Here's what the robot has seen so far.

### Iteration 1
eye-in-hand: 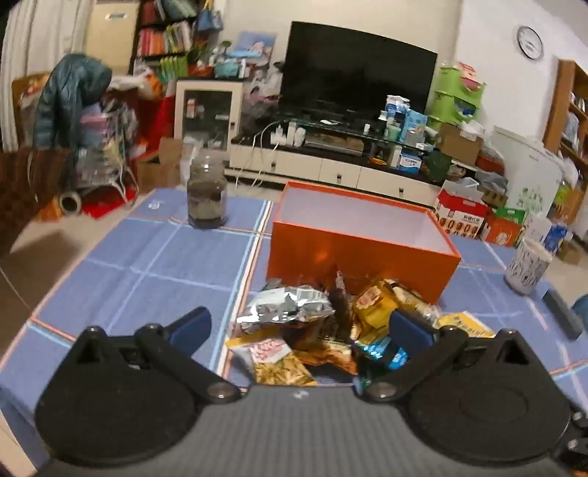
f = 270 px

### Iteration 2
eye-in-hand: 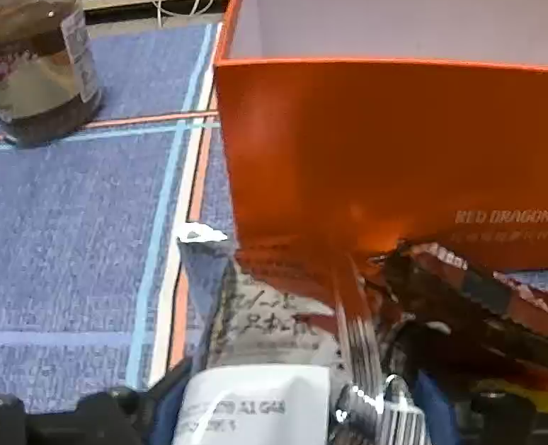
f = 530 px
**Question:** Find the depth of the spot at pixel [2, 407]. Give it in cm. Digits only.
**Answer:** 8.6

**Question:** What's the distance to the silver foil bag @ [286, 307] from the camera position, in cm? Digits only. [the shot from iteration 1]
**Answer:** 27.8

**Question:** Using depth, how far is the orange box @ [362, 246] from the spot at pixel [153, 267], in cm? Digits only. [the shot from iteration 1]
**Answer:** 32.6

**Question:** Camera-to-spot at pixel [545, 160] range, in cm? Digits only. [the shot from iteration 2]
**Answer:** 17.6

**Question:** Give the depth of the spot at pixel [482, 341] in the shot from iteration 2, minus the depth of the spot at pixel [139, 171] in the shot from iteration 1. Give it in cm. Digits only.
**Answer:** -123.1

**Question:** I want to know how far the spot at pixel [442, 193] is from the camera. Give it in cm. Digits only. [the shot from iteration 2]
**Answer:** 18.8

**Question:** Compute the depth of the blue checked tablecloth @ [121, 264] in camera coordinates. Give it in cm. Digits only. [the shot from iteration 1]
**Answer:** 38.2

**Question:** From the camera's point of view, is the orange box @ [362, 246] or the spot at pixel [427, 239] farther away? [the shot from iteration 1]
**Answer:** spot at pixel [427, 239]

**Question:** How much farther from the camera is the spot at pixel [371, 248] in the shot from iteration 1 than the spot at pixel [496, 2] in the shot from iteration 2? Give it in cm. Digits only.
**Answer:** 7.6

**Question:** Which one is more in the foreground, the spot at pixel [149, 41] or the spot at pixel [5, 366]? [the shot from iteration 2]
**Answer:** spot at pixel [5, 366]

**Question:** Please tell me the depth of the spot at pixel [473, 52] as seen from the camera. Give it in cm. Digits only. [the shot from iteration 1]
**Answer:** 152.0

